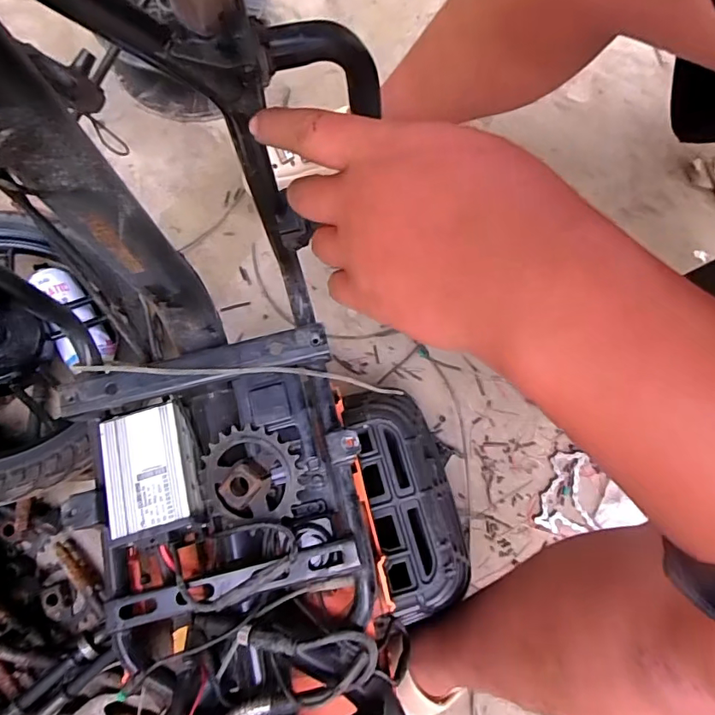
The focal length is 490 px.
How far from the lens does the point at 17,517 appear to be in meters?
0.62

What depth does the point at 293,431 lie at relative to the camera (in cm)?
41.0

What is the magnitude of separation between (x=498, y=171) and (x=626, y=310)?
0.213 feet

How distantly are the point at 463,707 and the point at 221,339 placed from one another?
53.4cm

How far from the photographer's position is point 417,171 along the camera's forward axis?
7.08 inches

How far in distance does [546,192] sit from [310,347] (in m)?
0.28

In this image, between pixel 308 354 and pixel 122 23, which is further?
pixel 308 354

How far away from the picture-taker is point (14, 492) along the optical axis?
545 mm

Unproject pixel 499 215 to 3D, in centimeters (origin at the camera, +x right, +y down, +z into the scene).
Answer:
(4.7, -4.7, 16.3)

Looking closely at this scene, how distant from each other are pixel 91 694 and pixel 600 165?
1024mm

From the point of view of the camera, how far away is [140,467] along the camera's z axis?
40.2cm

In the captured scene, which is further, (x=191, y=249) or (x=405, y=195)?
(x=191, y=249)

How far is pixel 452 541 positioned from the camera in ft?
1.58

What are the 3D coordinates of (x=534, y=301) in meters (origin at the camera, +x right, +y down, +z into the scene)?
(0.055, -0.018, 0.154)

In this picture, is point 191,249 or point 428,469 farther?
point 191,249

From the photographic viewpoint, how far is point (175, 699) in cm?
37.6

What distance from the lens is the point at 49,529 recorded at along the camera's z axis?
0.64 metres

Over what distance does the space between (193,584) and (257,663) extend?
8.7 cm

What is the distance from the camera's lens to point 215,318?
43.0 cm

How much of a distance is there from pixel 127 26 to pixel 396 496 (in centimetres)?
40.2

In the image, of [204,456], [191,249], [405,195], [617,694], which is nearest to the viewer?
[405,195]

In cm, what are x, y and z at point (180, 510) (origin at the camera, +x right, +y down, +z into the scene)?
(-14.1, 12.1, 39.0)

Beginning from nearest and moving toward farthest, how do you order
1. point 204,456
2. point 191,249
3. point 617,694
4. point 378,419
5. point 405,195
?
point 405,195 < point 617,694 < point 204,456 < point 378,419 < point 191,249
